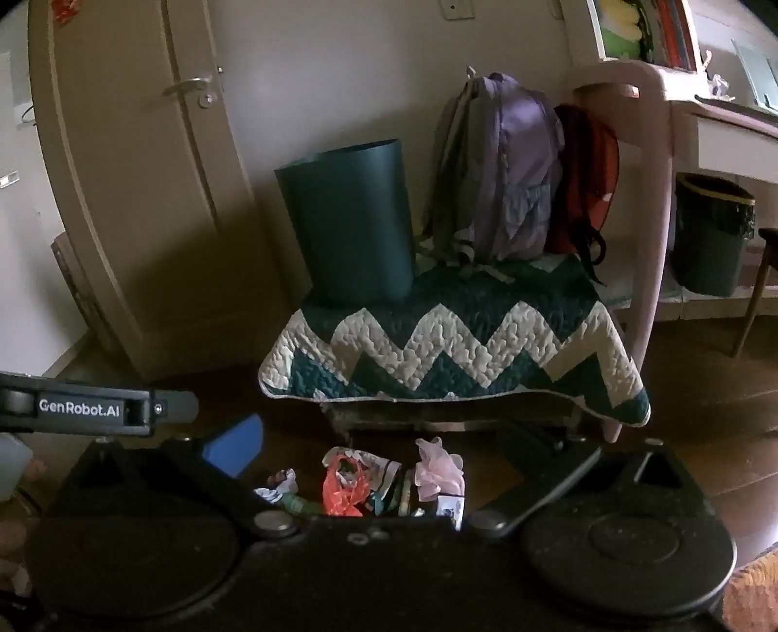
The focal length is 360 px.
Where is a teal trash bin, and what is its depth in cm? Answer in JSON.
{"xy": [346, 198], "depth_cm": 56.7}
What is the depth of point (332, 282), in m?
0.675
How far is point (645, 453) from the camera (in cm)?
7.2
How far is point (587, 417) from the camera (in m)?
0.752
